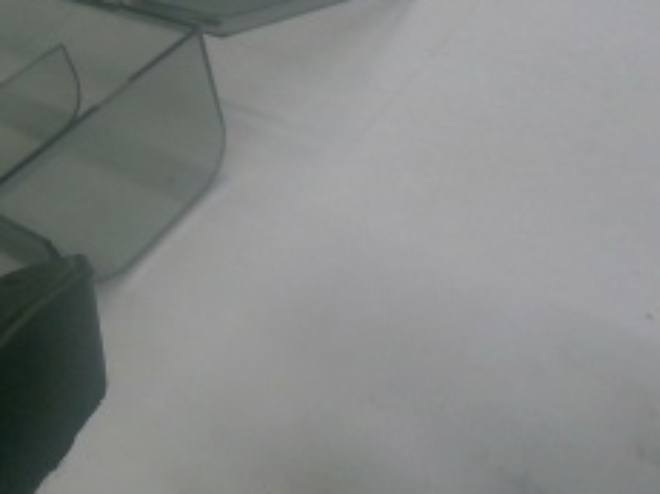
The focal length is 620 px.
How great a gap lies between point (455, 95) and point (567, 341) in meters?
0.096

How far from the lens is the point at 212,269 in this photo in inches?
6.32

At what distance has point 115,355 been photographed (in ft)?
0.480

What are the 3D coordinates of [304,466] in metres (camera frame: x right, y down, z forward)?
(-0.005, 0.044, 0.123)

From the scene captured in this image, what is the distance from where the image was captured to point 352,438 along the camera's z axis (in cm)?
12.7

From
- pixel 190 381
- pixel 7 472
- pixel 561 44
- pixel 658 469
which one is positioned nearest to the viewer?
pixel 7 472

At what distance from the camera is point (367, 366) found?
0.137m

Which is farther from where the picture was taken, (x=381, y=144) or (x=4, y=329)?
(x=381, y=144)

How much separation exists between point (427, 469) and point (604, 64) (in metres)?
0.152

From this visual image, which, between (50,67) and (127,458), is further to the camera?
(50,67)

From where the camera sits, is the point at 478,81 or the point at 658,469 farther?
the point at 478,81

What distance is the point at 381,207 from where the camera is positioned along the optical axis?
170 mm

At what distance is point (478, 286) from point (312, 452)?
0.183 ft

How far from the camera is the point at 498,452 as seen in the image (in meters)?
0.121

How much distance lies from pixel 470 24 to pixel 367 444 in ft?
0.543

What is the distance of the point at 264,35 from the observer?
0.772 ft

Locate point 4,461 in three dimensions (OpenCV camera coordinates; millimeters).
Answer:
(-33, 22, 65)

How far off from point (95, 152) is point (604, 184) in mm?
130

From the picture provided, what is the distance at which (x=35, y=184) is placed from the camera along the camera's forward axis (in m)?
0.131

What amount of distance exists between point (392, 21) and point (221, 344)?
5.82 inches

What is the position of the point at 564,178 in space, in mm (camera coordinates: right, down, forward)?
(65, -19, 170)

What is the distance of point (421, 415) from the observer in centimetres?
12.8

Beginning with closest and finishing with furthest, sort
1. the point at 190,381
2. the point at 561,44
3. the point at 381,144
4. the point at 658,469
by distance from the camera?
the point at 658,469 < the point at 190,381 < the point at 381,144 < the point at 561,44
